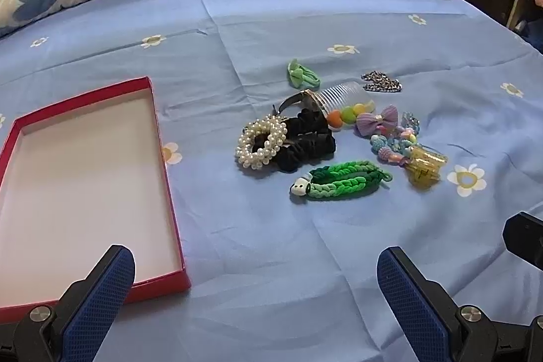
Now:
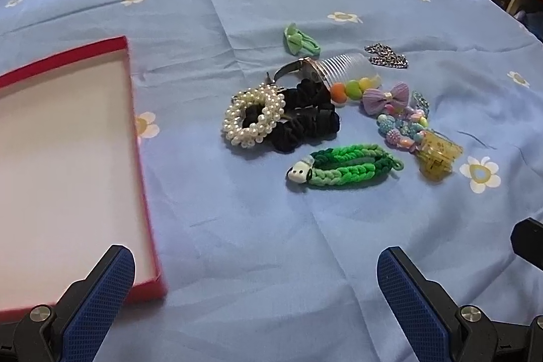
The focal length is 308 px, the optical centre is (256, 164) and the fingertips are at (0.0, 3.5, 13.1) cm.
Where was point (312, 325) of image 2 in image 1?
[313, 309]
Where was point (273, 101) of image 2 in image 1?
[276, 129]
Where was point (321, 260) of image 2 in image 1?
[320, 257]
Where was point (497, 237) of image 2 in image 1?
[484, 234]
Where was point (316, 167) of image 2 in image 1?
[314, 182]
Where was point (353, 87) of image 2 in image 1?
[348, 112]
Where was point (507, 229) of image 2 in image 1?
[494, 226]
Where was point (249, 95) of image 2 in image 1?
[257, 125]
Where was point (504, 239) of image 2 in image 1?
[491, 235]
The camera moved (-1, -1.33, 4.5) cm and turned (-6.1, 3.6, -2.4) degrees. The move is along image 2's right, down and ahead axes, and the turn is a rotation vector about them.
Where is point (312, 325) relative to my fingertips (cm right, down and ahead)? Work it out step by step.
In image 1: (313, 309)
Lens distortion: noticeable, but triangulation still works here
With the camera's turn undone = (313, 309) rotated by (6.1, -3.6, 2.4) degrees = (286, 271)
Disparity in y = 271 − 325 = -54 px
Pixels from centre = 271 − 164 = 107 px
Depth = (focal length × move down − pixels from centre × move ahead) ÷ disparity = (308 × (-1.33) − 107 × 4.5) ÷ (-54) = (-409.64 − 481.5) ÷ (-54) = -891.14 ÷ (-54) = 16.5 cm
Right of the camera ≈ 3.4 cm
Down from the camera ≈ 9.7 cm
From the fingertips = (right, down, depth) − fingertips = (3.4, 9.7, 16.5) − (0.0, 3.5, 13.1) = (3.4, 6.2, 3.4) cm
Would the fingertips close on that exact spot? no
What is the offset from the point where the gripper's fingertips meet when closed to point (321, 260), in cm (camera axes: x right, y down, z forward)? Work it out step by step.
In image 1: (320, 257)
Lens distortion: small
With the camera's turn undone = (320, 257) rotated by (6.1, -3.6, 2.4) degrees = (296, 224)
Disparity in y = 224 − 260 = -36 px
Pixels from centre = 224 − 164 = 60 px
Depth = (focal length × move down − pixels from centre × move ahead) ÷ disparity = (308 × (-1.33) − 60 × 4.5) ÷ (-36) = (-409.64 − 270) ÷ (-36) = -679.64 ÷ (-36) = 18.9 cm
Right of the camera ≈ 4.2 cm
Down from the camera ≈ 6.3 cm
From the fingertips = (right, down, depth) − fingertips = (4.2, 6.3, 18.9) − (0.0, 3.5, 13.1) = (4.2, 2.8, 5.8) cm
Would the fingertips close on that exact spot? no
